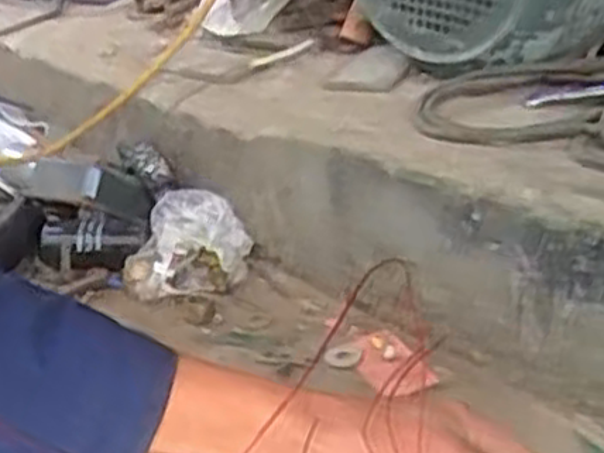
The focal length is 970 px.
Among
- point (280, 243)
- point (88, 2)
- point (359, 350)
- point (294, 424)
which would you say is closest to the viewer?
point (294, 424)

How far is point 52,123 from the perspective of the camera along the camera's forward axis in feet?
4.066

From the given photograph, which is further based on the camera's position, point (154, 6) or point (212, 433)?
point (154, 6)

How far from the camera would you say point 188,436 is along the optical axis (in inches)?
15.93

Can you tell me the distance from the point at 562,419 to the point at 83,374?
44.6cm

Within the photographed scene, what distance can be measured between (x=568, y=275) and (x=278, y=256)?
0.357 meters

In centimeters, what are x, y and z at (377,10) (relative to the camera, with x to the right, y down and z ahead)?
(7.1, -20.8, 95.5)

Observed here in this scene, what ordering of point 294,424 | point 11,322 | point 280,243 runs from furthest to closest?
point 280,243 → point 294,424 → point 11,322

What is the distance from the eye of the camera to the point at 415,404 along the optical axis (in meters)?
0.436

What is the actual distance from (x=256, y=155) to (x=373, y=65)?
14.8 cm

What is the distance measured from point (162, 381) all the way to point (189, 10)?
934 millimetres

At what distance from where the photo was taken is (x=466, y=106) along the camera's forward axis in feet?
2.723

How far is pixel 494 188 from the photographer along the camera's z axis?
717mm

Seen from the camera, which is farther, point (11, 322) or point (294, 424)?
point (294, 424)

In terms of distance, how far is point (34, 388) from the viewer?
0.375 metres

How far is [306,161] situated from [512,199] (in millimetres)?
230

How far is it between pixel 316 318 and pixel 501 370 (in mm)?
198

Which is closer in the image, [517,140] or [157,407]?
[157,407]

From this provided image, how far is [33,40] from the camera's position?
1.369 metres

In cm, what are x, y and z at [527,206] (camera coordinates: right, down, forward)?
(15.5, -1.3, 69.9)

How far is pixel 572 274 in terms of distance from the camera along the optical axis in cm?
67.1

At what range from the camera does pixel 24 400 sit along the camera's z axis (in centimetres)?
37.1

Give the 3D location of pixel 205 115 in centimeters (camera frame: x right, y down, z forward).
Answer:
(-10.2, -11.7, 101.4)
